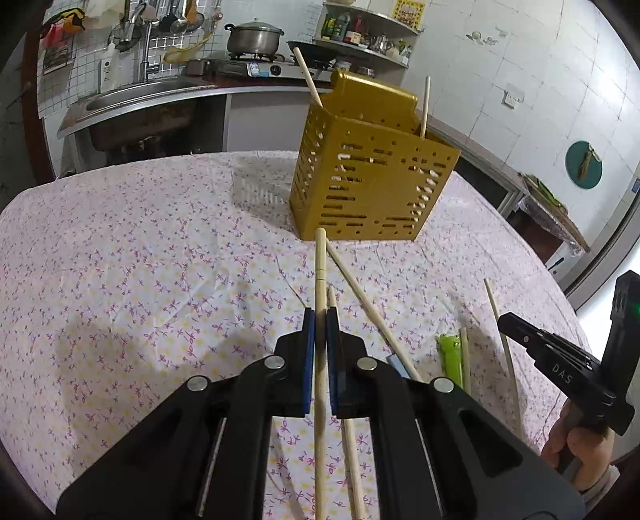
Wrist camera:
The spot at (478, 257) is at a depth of 31.6 cm.
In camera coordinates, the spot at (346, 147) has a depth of 18.8 cm.
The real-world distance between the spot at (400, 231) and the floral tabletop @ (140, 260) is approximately 27.9 cm.
